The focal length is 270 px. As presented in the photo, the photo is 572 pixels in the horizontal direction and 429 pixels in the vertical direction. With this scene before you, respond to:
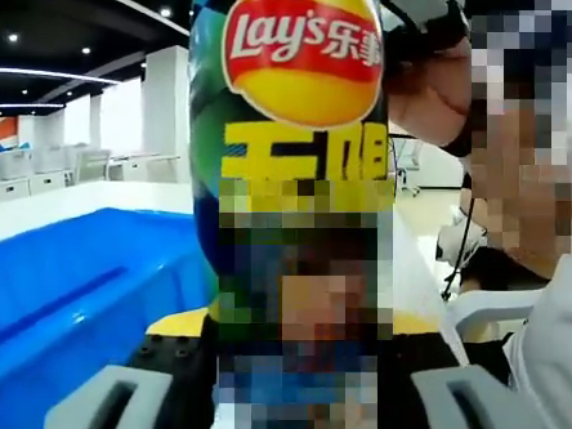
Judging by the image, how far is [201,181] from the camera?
0.066 meters

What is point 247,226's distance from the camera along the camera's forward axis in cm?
6.5

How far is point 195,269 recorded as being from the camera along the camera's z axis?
0.539ft

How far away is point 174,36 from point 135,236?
4587 mm

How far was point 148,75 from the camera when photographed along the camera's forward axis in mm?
3738

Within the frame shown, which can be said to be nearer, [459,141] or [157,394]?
[157,394]

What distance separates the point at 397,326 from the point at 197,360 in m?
0.067

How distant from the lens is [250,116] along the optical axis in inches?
2.19

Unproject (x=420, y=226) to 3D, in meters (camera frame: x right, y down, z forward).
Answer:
(1.337, 0.144, 2.476)

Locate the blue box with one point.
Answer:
(65, 294)

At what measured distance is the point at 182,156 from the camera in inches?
157.46

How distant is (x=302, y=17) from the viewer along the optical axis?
0.048 meters

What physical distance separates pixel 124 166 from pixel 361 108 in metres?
3.061

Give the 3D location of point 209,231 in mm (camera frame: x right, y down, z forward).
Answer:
(-20, 5, 70)

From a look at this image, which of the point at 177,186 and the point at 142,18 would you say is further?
the point at 142,18

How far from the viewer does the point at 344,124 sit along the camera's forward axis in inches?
2.25

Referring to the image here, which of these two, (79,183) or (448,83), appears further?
(79,183)

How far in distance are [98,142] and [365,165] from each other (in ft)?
20.746
